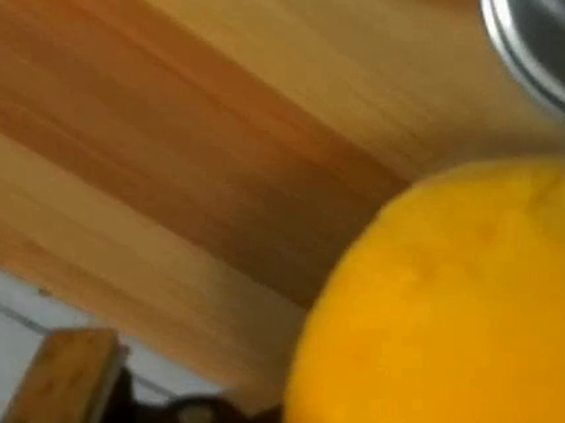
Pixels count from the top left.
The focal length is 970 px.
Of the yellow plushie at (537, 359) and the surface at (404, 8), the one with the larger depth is the surface at (404, 8).
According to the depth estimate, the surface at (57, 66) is 24 cm from the camera.
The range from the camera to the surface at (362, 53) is 23 cm.
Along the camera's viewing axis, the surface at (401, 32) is 22 cm out.
